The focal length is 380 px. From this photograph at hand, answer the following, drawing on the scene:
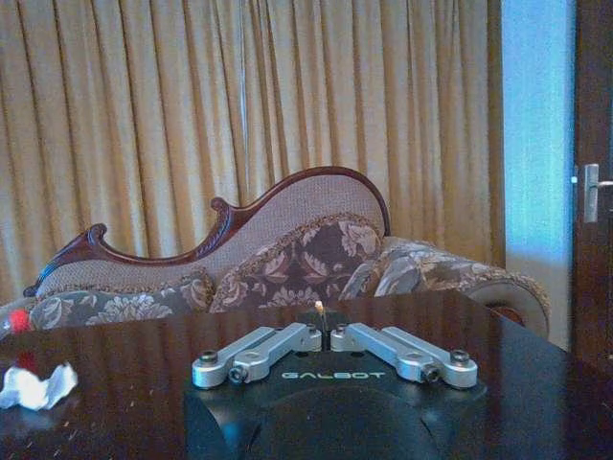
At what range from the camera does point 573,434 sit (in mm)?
289

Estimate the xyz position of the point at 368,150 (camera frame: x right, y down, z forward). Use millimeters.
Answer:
(416, -517, 2374)

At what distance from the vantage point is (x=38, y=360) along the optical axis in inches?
18.70

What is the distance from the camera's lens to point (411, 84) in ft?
7.739

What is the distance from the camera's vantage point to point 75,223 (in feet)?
7.172

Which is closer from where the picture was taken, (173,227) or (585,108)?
(585,108)

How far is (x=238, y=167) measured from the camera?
2244mm

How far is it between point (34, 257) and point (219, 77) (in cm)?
153.1

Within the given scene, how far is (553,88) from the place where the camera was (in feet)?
5.373

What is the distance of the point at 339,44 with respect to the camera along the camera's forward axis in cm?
228.0

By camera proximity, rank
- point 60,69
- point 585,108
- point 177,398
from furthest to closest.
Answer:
point 60,69
point 585,108
point 177,398

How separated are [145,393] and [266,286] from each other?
1130 mm

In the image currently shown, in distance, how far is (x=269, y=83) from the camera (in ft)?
7.343

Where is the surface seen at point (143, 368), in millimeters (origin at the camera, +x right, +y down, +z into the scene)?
(-186, 159, 434)

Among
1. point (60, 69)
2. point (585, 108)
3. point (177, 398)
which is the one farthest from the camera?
point (60, 69)

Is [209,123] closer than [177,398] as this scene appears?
No

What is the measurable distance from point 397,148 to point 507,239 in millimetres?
846

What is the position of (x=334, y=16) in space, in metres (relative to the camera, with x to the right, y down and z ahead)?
(0.195, -1.310, 2.260)

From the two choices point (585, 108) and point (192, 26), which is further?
point (192, 26)

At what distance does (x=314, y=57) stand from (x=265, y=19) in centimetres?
35.9

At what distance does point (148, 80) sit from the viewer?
2.137 meters

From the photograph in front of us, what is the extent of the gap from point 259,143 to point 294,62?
536 millimetres

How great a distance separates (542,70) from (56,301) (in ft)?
7.538
